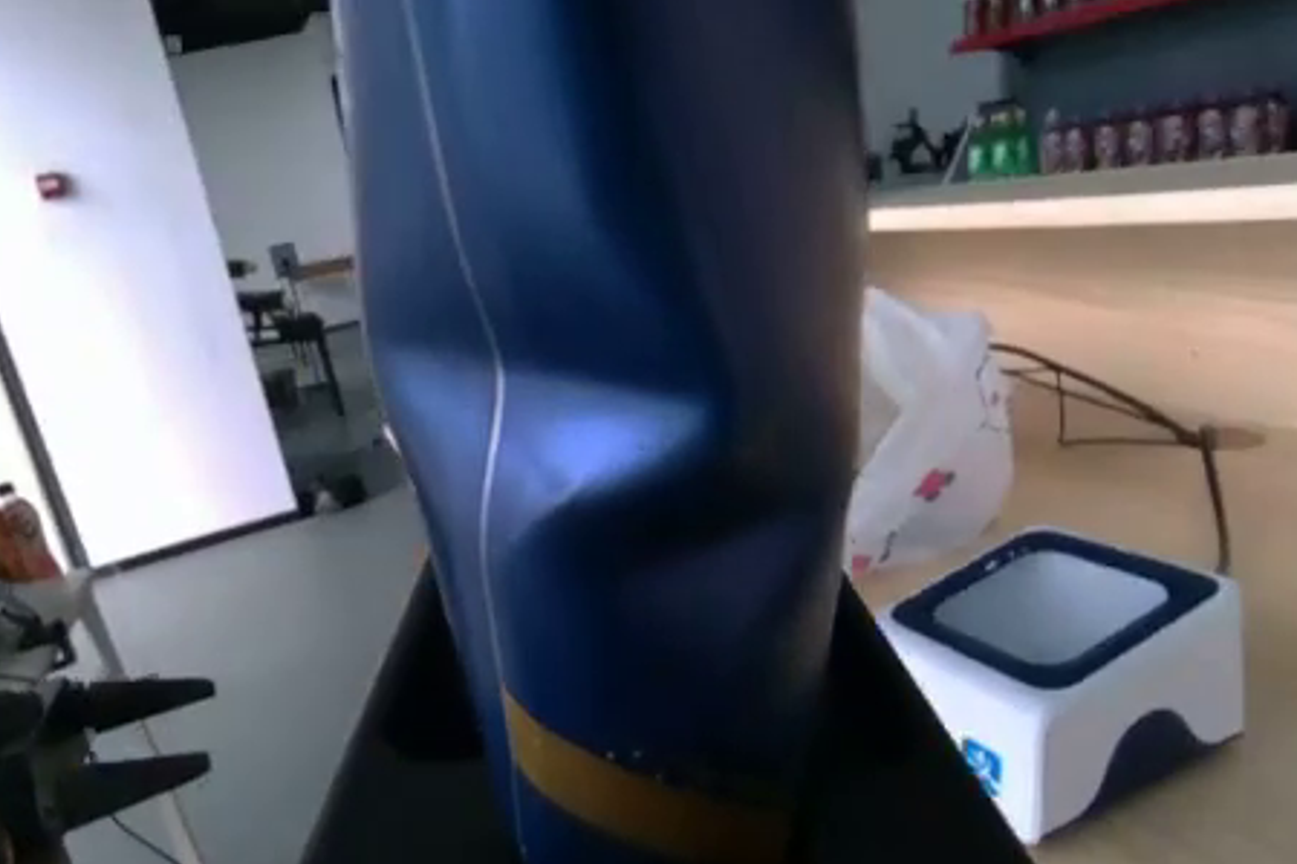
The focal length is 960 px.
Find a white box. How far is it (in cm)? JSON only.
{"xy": [1067, 648], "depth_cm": 37.0}
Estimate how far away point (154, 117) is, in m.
3.301
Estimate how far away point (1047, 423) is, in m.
0.807
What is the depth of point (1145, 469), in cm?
68.5
